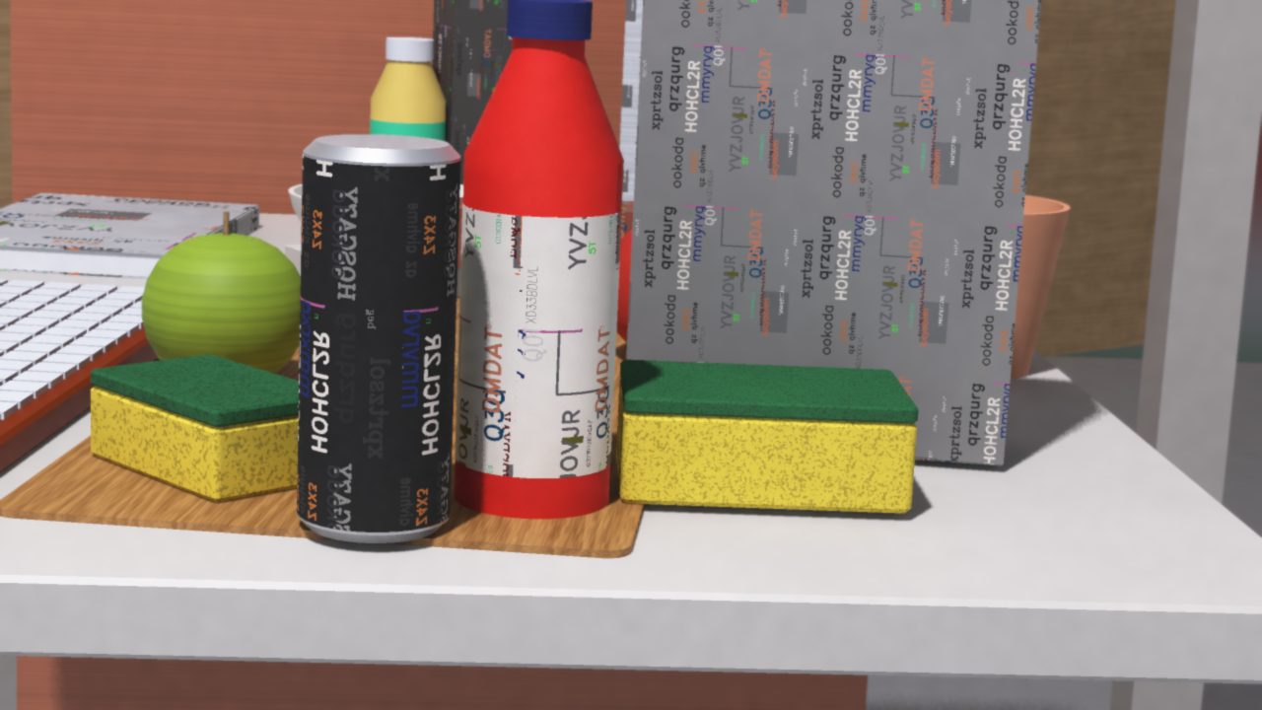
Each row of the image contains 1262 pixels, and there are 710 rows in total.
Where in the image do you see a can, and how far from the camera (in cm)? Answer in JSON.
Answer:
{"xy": [377, 336], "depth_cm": 73.7}

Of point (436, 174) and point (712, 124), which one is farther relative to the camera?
point (712, 124)

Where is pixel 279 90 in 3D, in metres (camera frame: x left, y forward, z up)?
(0.248, 1.573, 0.187)

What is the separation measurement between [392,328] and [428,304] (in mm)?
15

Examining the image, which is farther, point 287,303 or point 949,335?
point 287,303

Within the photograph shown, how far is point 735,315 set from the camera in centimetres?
90.3

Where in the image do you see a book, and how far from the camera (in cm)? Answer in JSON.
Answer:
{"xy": [107, 232], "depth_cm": 131.6}

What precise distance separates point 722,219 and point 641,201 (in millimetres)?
33

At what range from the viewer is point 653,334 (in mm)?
909

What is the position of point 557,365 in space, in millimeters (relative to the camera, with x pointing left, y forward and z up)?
(26, 784, -4)

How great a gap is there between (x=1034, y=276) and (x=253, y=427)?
17.06 inches

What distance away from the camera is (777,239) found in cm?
89.5

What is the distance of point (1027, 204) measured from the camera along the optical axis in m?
1.125

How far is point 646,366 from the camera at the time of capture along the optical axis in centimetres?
86.7

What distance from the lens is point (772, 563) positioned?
0.763 m

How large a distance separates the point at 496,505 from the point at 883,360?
7.49 inches

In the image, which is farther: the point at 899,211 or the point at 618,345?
the point at 618,345

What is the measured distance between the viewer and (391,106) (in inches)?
55.14

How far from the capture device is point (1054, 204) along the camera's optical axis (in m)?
1.108
